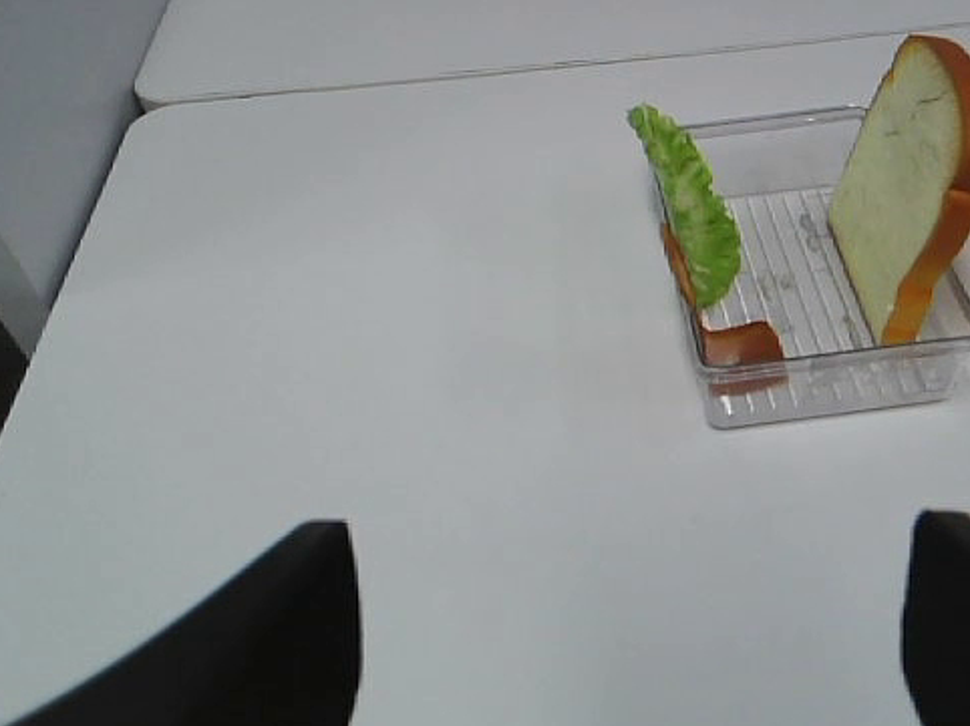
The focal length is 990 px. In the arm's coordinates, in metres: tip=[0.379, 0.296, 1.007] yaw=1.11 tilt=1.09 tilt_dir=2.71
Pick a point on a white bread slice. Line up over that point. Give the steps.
White bread slice: pixel (902, 216)
Going straight down, the gripper lands: below the picture
Error right in the picture ≈ 0.129 m
Error up in the picture ≈ 0.303 m
Picture right, in the arm's axes = (cos(yaw), sin(yaw)) = (cos(1.11), sin(1.11)) = (0.445, 0.896)
Picture up, in the arm's axes = (-sin(yaw), cos(yaw)) = (-0.896, 0.445)
Move = error right * picture right + error up * picture up = 0.129 * (0.445, 0.896) + 0.303 * (-0.896, 0.445) = (-0.214, 0.250) m
Target = tip + move = (0.379, 0.296) + (-0.214, 0.250) = (0.165, 0.546) m
Distance to move = sqrt((-0.214)^2 + 0.250^2) = 0.329 m
Lined up to begin with (within 0.02 m)? 0.329 >= 0.02, so no
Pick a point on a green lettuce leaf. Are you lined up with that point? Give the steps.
Green lettuce leaf: pixel (705, 228)
Going straight down, the gripper lands: below the picture
Error right in the picture ≈ 0.034 m
Error up in the picture ≈ 0.326 m
Picture right, in the arm's axes = (cos(yaw), sin(yaw)) = (cos(1.11), sin(1.11)) = (0.445, 0.896)
Picture up, in the arm's axes = (-sin(yaw), cos(yaw)) = (-0.896, 0.445)
Move = error right * picture right + error up * picture up = 0.034 * (0.445, 0.896) + 0.326 * (-0.896, 0.445) = (-0.277, 0.176) m
Target = tip + move = (0.379, 0.296) + (-0.277, 0.176) = (0.102, 0.472) m
Distance to move = sqrt((-0.277)^2 + 0.176^2) = 0.328 m
Lined up (within 0.02 m)? 0.328 >= 0.02, so no
